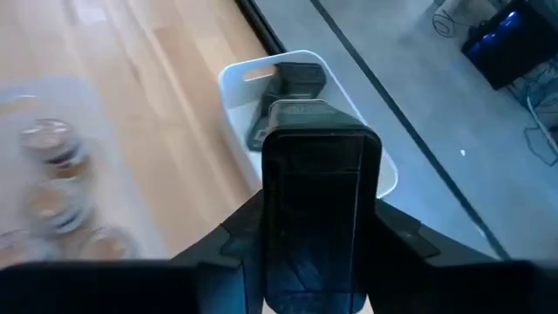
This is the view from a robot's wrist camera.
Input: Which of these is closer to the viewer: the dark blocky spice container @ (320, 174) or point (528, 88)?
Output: dark blocky spice container @ (320, 174)
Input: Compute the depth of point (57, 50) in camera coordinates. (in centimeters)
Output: 35.3
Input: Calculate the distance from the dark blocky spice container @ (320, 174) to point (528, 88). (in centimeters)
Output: 260.8
